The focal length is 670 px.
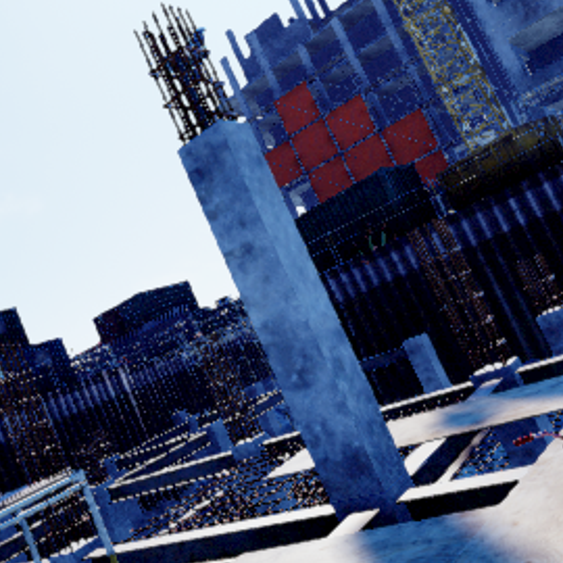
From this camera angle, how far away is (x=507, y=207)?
2301 cm

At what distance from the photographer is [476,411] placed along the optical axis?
9196 millimetres

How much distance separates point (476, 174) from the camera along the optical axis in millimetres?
25054

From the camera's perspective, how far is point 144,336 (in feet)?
156

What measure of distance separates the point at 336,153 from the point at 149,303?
86.6 feet

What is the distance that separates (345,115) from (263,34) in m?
20.5

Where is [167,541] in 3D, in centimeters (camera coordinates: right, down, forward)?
(-150, 336, 843)

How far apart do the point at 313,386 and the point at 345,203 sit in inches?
798

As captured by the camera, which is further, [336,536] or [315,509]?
[315,509]

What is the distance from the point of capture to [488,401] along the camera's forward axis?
9541 mm

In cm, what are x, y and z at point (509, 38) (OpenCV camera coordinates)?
(1090, -1218, 3737)

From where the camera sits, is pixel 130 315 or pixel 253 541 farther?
pixel 130 315

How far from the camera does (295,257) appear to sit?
23.2 feet

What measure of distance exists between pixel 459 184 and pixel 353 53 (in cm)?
4396

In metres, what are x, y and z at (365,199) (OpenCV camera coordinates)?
(2.82, -3.02, 26.17)

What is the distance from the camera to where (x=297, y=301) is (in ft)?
22.3

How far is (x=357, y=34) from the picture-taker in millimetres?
69681

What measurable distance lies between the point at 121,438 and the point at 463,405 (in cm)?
2268

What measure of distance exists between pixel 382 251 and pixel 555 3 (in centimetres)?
1892

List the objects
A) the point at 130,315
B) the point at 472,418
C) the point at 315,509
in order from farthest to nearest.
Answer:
the point at 130,315
the point at 472,418
the point at 315,509

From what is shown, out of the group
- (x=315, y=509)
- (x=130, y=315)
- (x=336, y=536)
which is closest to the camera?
(x=336, y=536)

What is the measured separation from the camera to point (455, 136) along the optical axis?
2632 inches

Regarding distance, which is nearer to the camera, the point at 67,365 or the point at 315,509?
the point at 315,509
